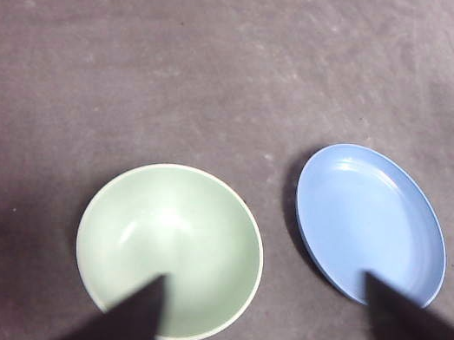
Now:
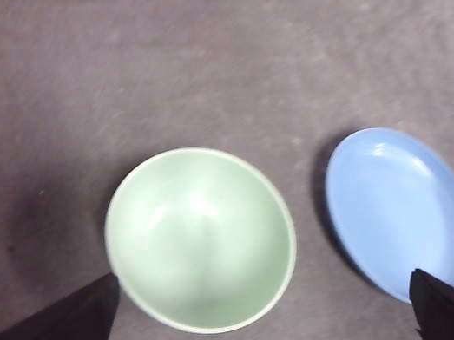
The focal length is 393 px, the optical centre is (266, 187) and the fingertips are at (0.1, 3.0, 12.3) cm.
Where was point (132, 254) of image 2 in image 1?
[103, 269]
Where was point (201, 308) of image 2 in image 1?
[172, 319]
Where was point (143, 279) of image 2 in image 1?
[114, 293]
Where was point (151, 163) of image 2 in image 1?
[122, 179]
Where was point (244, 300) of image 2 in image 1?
[214, 311]
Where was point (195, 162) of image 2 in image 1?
[167, 178]
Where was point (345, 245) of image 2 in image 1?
[314, 256]
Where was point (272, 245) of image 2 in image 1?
[242, 257]
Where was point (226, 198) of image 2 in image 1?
[198, 212]
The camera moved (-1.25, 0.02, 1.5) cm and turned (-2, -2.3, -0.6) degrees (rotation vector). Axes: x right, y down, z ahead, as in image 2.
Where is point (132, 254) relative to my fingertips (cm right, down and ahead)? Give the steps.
Match in image 1: (103, 269)
Lens distortion: small, but there's too little parallax to triangulate reliably
Depth: about 28.3 cm
Right of the camera = (x - centre x) * depth / focal length = (132 - 266) * 28.3 / 393 = -9.6 cm
Down from the camera = (y - centre y) * depth / focal length = (254 - 187) * 28.3 / 393 = 4.8 cm
From the fingertips = (right, down, depth) - fingertips = (-9.6, 4.8, 28.3) - (0.1, 3.0, 12.3) = (-9.7, 1.8, 16.0) cm
If I closed now, would that point be between the fingertips? no
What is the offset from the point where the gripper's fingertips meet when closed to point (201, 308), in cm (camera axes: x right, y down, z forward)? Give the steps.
Match in image 1: (172, 319)
Lens distortion: small
Without the rotation = (172, 319) rotated by (2, 2.3, 0.6) degrees = (188, 302)
Parallax in x = 188 - 201 = -13 px
Pixels from centre = 188 - 266 = -78 px
Depth = (focal length * move right - pixels from centre * move ahead) / parallax = (393 * (-1.25) - (-78) * 1.5) / (-13) = (-491.25 - (-117)) / (-13) = -374.25 / (-13) = 28.8 cm
Right of the camera = (x - centre x) * depth / focal length = (201 - 266) * 28.8 / 393 = -4.8 cm
Down from the camera = (y - centre y) * depth / focal length = (308 - 187) * 28.8 / 393 = 8.9 cm
From the fingertips = (right, down, depth) - fingertips = (-4.8, 8.9, 28.8) - (0.1, 3.0, 12.3) = (-4.9, 5.9, 16.5) cm
If I closed now, would that point be between the fingertips? no
